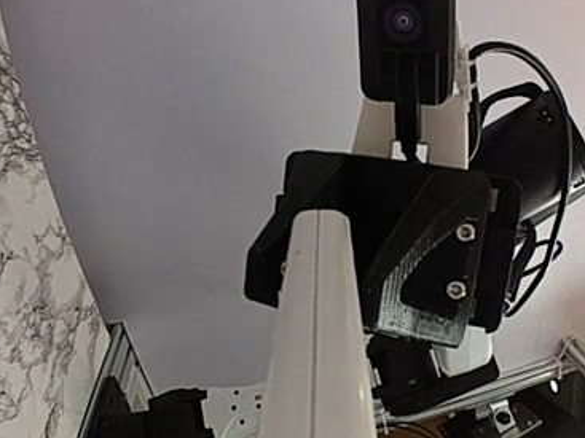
Work out how far the remote @ (x=314, y=410) is from the camera's viewpoint.
1: 4 cm 2: 1 cm 3: 2 cm 4: 7 cm
4
Estimate the camera's range to pixel (x=82, y=355).
1: 62 cm 2: 119 cm
1
What's the distance to pixel (x=310, y=185) from the camera position?
1: 13 cm 2: 27 cm 3: 19 cm 4: 38 cm
3
What is the range offset of pixel (x=233, y=262) behind pixel (x=102, y=94)?
1: 10 cm 2: 21 cm
1
Is pixel (x=286, y=46) less than 51 cm out from the lens?
1: Yes 2: No
2
Please report the distance between the lens and pixel (x=139, y=222).
1: 131 cm 2: 72 cm
2
